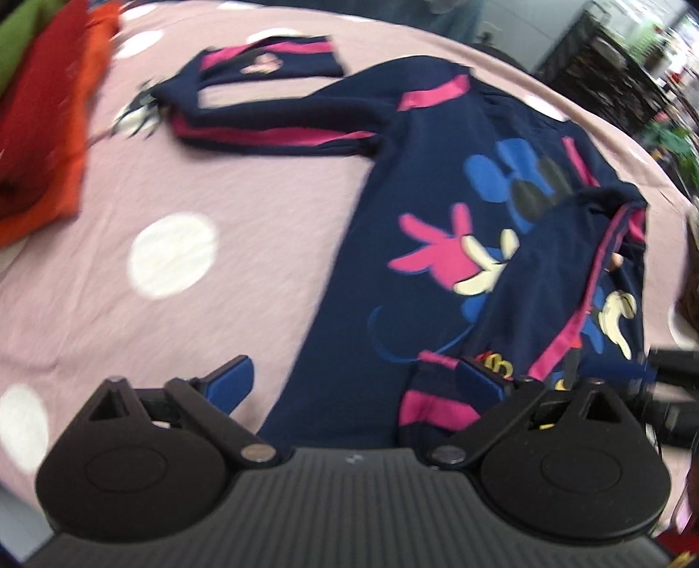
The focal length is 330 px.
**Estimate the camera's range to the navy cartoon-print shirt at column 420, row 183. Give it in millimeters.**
280 millimeters

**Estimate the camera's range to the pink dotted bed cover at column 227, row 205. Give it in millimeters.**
248 millimeters

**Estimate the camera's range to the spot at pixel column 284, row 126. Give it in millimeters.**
266 millimeters

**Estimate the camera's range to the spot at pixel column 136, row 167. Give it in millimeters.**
239 millimeters

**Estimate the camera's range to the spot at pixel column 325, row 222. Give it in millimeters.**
263 millimeters

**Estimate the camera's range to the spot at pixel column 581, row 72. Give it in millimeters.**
697 millimeters

